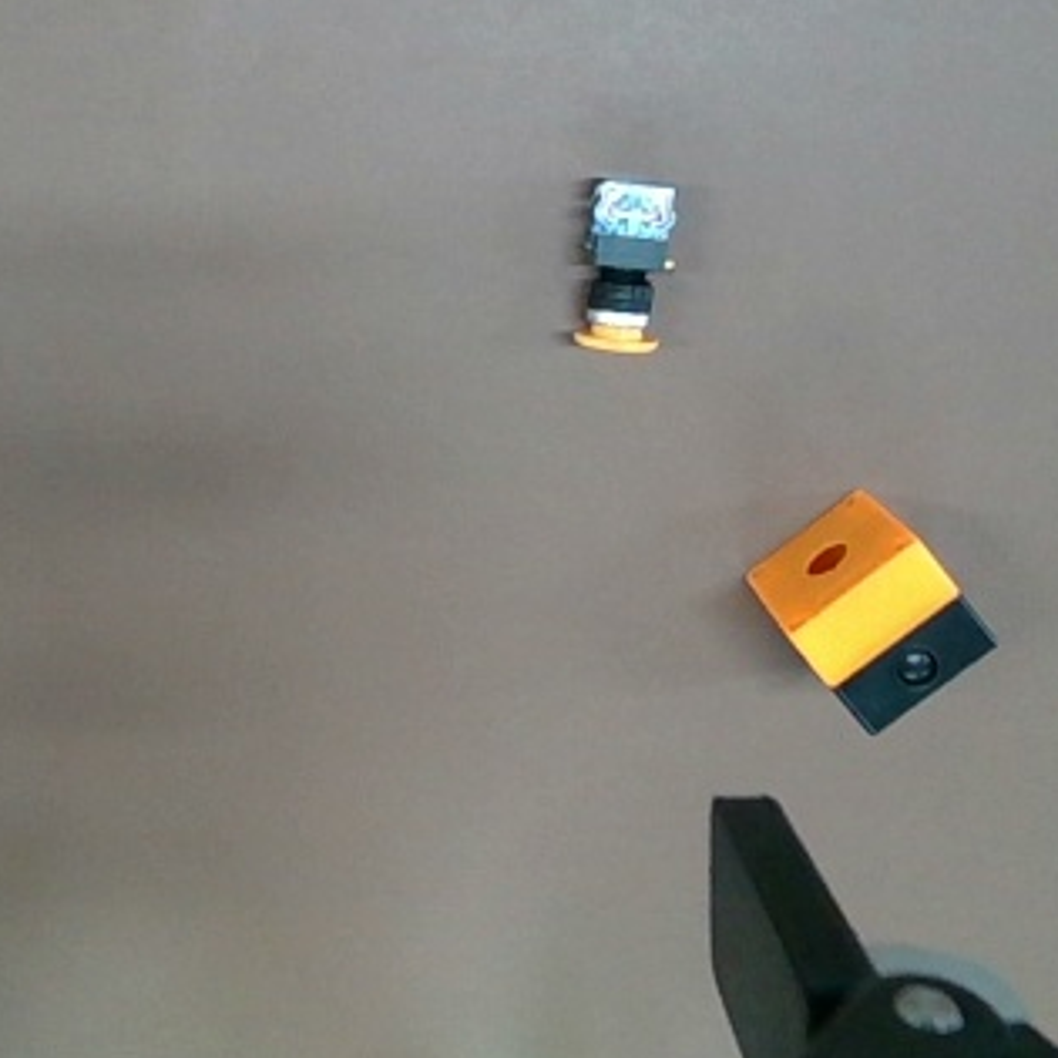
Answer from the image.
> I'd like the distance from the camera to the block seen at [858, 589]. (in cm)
56.8cm
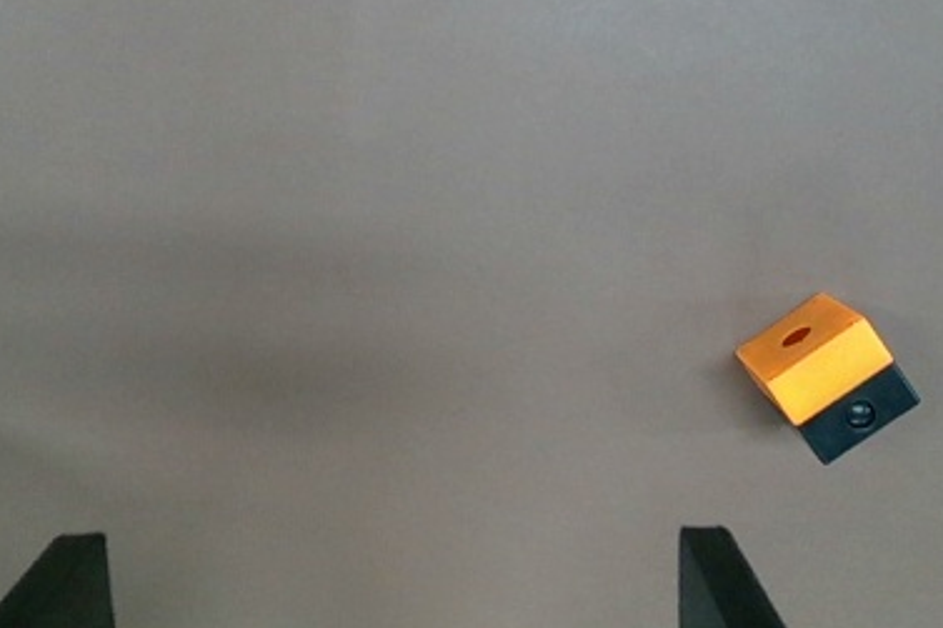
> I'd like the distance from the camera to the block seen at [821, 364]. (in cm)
58.1cm
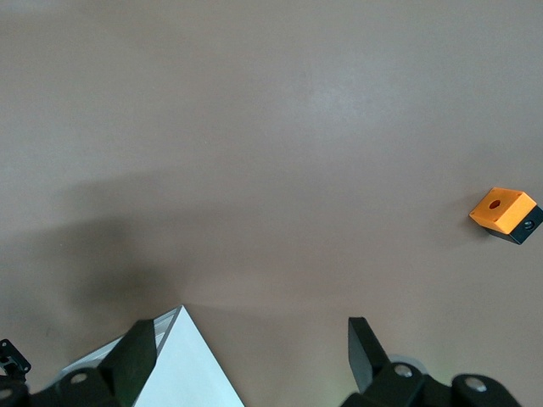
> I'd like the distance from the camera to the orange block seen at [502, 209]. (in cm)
57.1cm
